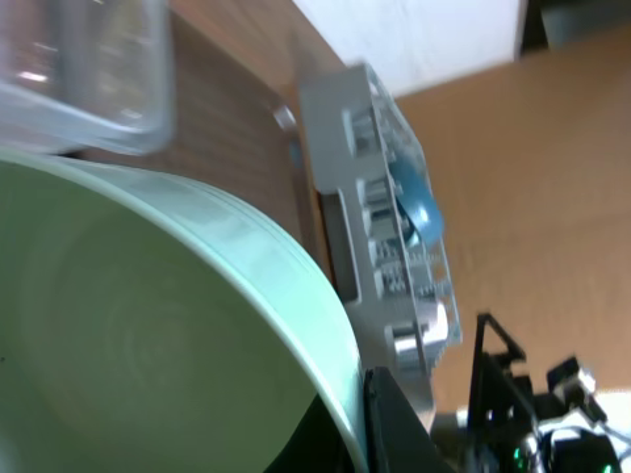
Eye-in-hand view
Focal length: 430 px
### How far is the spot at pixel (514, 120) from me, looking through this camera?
That's 98.9 centimetres.

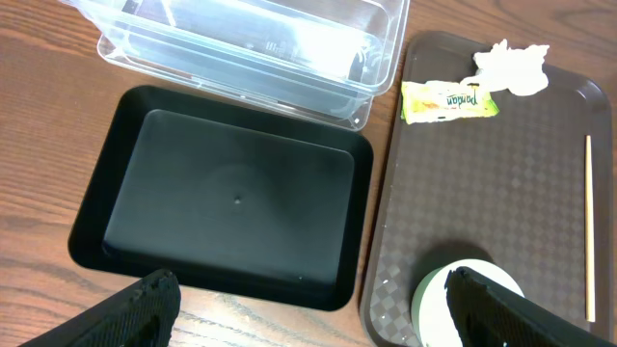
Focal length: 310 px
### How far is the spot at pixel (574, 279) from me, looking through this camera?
That's 37.8 centimetres.

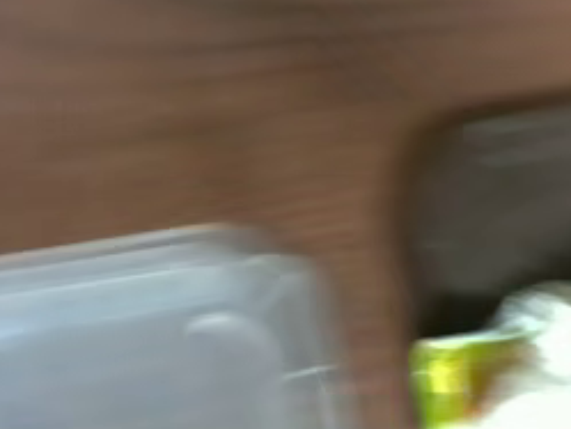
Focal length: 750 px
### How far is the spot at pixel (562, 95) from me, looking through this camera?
That's 30.7 centimetres.

